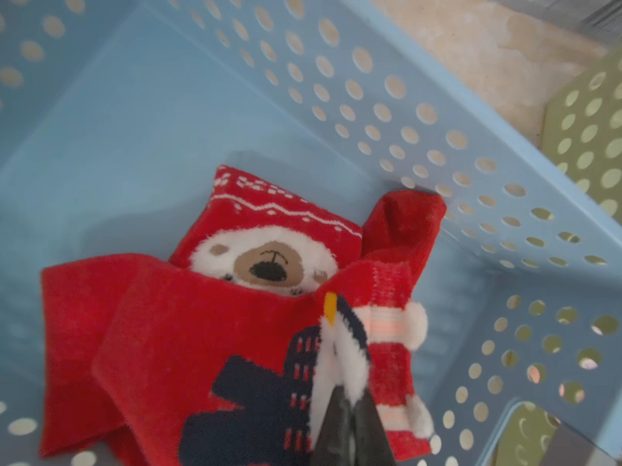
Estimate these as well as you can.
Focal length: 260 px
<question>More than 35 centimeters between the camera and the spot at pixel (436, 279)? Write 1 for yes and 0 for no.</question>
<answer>0</answer>
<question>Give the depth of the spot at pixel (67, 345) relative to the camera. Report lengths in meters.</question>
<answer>Looks like 0.133 meters.</answer>
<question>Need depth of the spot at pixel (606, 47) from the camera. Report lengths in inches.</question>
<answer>Maybe 6.9 inches.</answer>
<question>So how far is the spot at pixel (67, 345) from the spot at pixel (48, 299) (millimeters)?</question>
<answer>I'd say 21 millimeters.</answer>
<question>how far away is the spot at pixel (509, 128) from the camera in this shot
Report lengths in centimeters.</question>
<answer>About 8.0 centimeters.</answer>
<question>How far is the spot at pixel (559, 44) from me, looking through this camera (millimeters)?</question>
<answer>It's 173 millimeters away.</answer>
